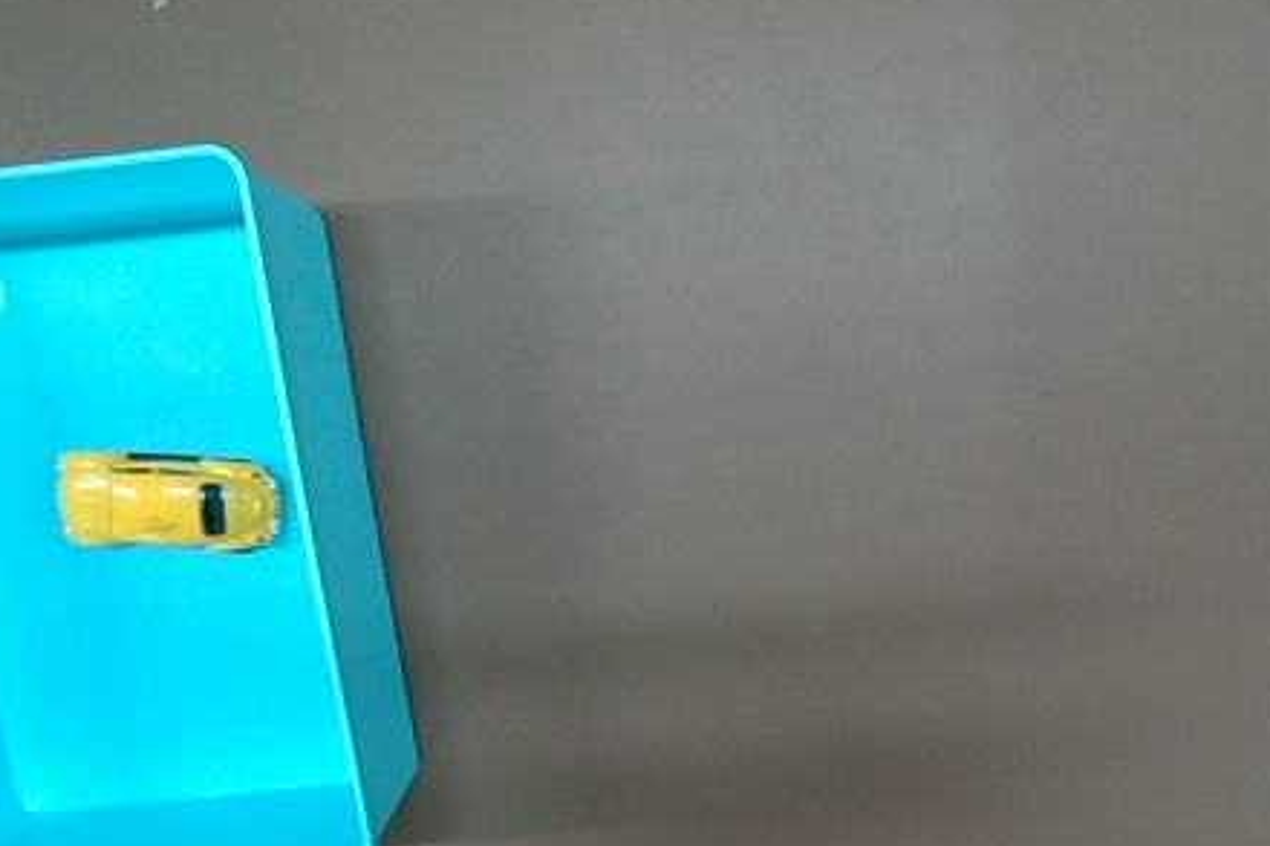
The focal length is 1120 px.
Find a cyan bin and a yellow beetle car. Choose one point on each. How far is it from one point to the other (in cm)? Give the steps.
Cyan bin: pixel (353, 550), depth ≈ 53.4 cm
Yellow beetle car: pixel (163, 500), depth ≈ 54.2 cm
Difference in the image plane ≈ 10.0 cm
Depth difference = 54.2 - 53.4 = 0.8 cm
Distance = sqrt(difference in the image plane^2 + depth difference^2) = sqrt(10.0^2 + 0.8^2) = 10.0 cm
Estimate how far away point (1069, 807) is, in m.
0.617
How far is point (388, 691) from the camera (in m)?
0.563
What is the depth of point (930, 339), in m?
0.562
